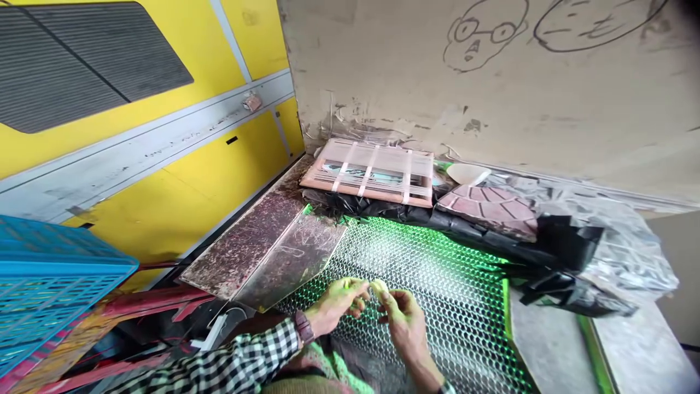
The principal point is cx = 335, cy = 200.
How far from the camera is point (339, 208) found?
17.23 inches

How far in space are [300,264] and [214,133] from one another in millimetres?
948

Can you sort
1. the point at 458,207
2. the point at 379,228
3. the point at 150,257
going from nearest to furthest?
the point at 458,207, the point at 379,228, the point at 150,257

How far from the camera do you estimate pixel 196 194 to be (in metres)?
1.003

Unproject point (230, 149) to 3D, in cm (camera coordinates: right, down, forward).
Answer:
(-62.3, -40.0, 101.8)

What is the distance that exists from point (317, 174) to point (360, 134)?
9.03 inches

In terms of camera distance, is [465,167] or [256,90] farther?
[256,90]

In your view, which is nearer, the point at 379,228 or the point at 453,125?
the point at 453,125

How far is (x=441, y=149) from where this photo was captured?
0.467 meters

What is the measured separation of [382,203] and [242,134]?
3.518 ft

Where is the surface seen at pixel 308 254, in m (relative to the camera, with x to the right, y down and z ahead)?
(-0.072, 0.191, 0.460)

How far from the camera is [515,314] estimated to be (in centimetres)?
37.6

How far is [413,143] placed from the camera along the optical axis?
484 millimetres

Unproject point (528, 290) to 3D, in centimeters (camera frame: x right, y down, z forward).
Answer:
(38.9, 24.1, 34.7)

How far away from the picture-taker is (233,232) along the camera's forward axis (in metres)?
0.477

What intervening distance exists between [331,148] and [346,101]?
0.491ft

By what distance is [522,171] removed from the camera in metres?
0.433

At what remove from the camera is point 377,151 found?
0.479 metres

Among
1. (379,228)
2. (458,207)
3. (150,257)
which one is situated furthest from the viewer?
(150,257)

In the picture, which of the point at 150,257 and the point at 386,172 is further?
the point at 150,257

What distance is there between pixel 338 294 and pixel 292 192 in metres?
0.394

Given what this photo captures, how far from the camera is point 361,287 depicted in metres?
0.361

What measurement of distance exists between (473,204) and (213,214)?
1435 mm
